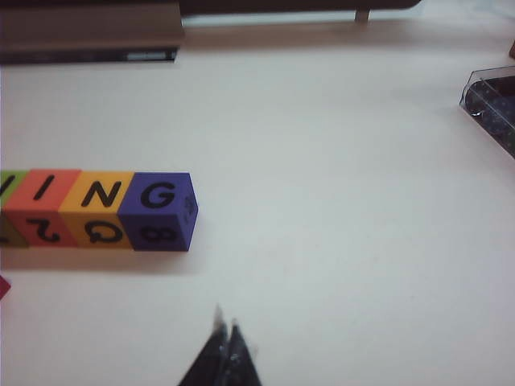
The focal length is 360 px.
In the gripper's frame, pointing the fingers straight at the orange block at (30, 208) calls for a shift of 7.4in to the left and 3.6in down.
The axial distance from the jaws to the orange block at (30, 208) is 7.4in.
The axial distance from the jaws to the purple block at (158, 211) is 7.2in.
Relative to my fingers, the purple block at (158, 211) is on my left.
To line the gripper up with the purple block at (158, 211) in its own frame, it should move 3.2in to the left and 3.5in down.
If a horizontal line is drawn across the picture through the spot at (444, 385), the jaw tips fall above it.
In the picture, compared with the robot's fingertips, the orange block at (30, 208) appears higher.
